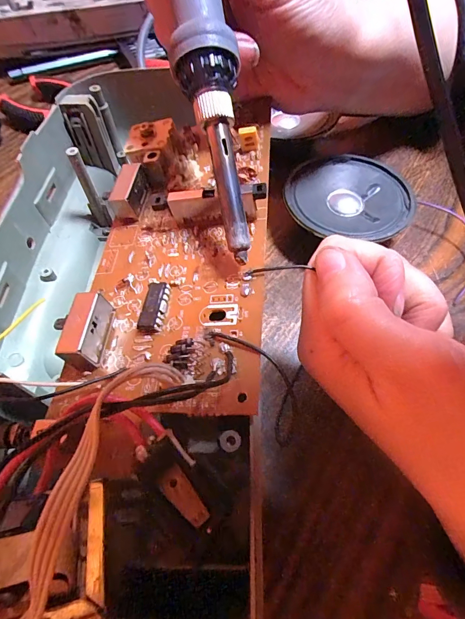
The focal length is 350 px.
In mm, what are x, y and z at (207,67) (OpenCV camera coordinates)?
(-8, -77, 114)

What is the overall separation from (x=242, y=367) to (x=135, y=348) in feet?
0.126

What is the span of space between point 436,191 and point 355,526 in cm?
21.7

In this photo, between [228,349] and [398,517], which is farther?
[398,517]

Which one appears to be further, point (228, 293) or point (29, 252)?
point (29, 252)

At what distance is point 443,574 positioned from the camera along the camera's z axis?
12.4 cm

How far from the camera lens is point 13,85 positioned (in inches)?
12.80

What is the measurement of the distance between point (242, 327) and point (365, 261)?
0.047 m

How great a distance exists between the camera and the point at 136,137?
0.165 meters

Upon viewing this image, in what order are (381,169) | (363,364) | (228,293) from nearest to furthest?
(363,364), (228,293), (381,169)

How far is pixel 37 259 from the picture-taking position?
18.8 centimetres

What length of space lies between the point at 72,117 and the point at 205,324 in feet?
0.565

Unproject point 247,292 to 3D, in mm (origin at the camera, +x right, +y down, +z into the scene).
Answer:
(5, -6, 124)

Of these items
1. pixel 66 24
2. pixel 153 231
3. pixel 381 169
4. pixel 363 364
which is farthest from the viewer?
pixel 66 24

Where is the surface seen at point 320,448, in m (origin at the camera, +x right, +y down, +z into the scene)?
(0.038, 0.061, 0.151)

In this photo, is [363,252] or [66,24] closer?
[363,252]

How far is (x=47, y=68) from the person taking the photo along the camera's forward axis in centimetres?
33.2

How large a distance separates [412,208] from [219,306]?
0.144 m

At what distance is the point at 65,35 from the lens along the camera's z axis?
32.4 cm

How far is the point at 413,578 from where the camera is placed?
0.409ft

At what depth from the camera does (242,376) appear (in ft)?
0.351

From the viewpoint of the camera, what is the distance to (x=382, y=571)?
127 mm

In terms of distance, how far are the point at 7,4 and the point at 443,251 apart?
472 millimetres
